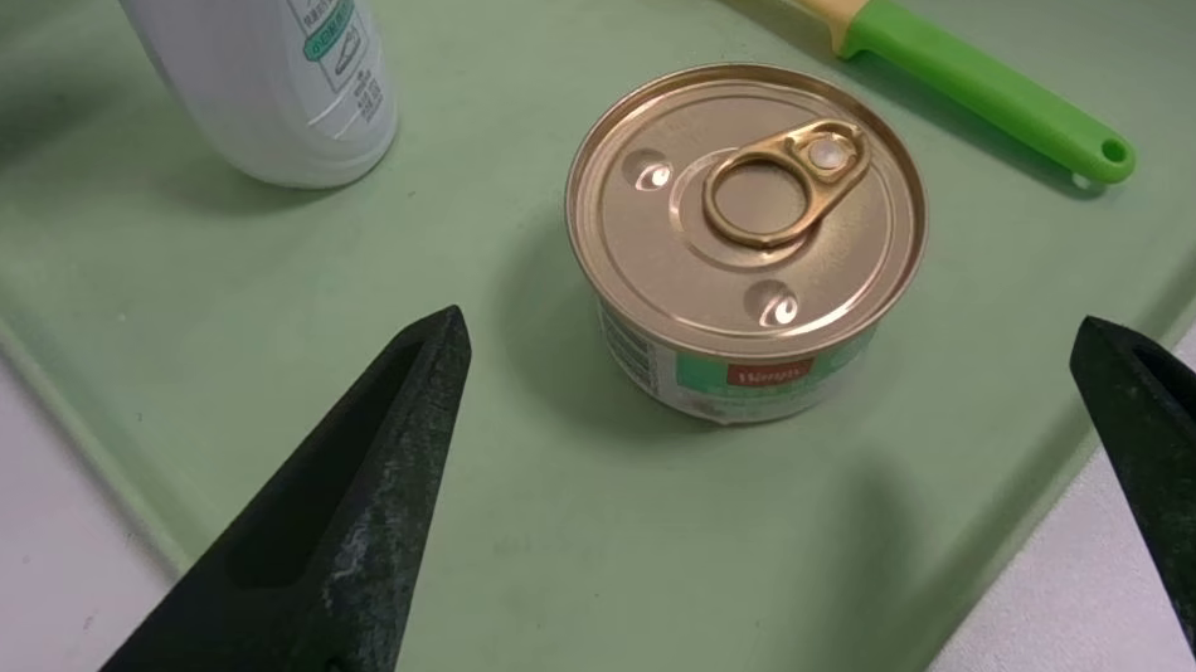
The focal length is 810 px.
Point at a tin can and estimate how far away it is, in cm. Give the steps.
Position in the image: (743, 181)
Edge pixels: (695, 68), (814, 404)
Size in the image = sqrt((814 - 695)^2 + (404 - 68)^2) = 356 px
Actual size: about 7.1 cm
Depth = focal length * actual size / size in the image = 810 * 7.1 / 356 = 16.2 cm
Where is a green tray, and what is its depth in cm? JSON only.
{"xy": [699, 587], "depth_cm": 15.3}
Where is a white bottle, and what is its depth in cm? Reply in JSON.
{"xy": [239, 1], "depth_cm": 14.5}
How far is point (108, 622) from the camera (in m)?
0.15
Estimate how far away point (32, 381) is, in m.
0.17
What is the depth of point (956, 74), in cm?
19.6
